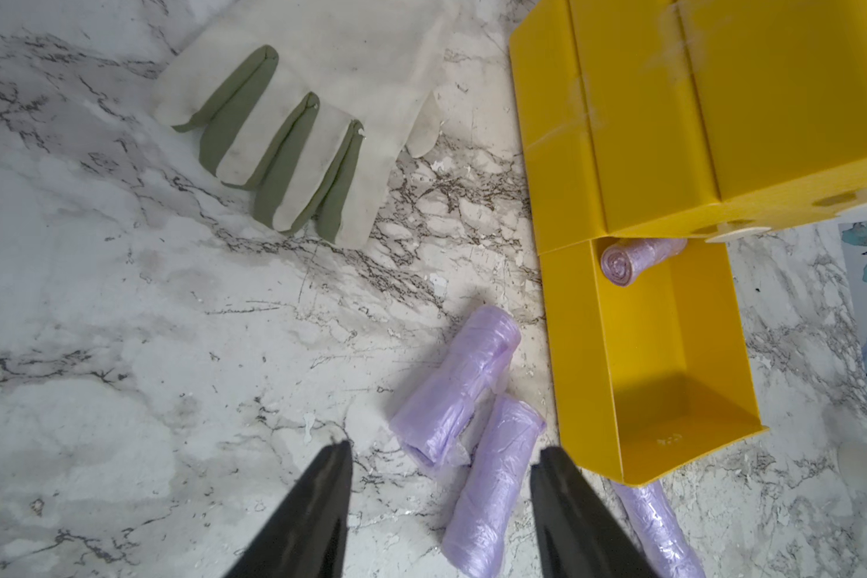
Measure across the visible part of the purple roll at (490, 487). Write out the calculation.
Real size ≈ 3.4 cm
Edges: (467, 480), (517, 496)
Size in pixels = √((517 - 467)² + (496 - 480)²) = 52 px
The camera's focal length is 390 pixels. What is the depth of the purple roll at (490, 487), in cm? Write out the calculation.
Depth = focal length × real size / size in pixels = 390 × 3.4 / 52 = 25.5 cm
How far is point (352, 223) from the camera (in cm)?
26.7
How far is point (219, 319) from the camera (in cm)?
22.7
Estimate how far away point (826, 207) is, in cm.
25.0
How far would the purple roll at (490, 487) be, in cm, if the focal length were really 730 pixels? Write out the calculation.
Depth = focal length × real size / size in pixels = 730 × 3.4 / 52 = 47.7 cm
